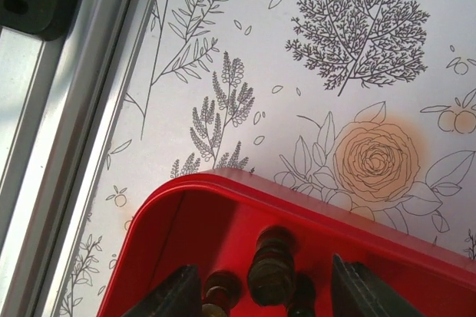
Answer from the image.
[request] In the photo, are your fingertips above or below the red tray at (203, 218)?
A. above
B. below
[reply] B
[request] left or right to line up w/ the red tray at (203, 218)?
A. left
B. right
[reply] A
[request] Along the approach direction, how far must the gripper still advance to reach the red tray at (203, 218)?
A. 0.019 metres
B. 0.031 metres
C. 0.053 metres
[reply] C
